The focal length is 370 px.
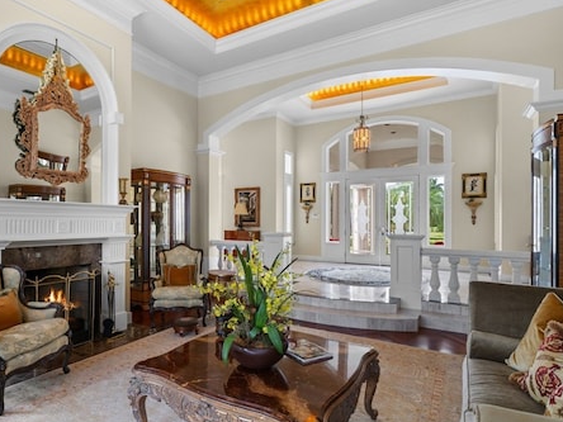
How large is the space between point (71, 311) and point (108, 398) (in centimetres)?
160

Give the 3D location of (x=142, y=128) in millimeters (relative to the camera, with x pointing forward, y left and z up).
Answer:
(5339, 2060, 1210)

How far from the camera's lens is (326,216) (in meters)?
9.27

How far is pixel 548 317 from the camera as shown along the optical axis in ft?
7.33

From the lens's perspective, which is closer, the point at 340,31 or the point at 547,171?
the point at 547,171

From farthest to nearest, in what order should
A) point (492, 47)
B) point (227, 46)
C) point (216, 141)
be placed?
point (216, 141), point (227, 46), point (492, 47)

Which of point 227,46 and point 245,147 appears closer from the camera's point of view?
point 227,46

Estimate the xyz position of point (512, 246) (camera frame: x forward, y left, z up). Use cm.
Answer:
(621, -361, -57)

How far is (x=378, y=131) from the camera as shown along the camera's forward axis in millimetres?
9235

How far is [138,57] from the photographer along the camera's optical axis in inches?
206

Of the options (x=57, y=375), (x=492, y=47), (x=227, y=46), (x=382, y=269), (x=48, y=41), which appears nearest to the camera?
(x=57, y=375)

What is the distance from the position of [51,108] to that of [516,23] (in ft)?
16.6

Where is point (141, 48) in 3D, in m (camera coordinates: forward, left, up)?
(5.20, 2.02, 2.32)

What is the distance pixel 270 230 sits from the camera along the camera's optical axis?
8643mm

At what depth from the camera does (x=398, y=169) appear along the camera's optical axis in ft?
28.5

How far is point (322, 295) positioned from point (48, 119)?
13.1ft

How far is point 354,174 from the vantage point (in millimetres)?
9077

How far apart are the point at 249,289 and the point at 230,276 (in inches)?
127

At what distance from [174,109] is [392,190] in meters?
5.25

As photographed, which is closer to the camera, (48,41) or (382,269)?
(48,41)

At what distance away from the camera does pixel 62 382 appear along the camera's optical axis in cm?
277

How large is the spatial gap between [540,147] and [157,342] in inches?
159

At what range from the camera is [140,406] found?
2.05 m
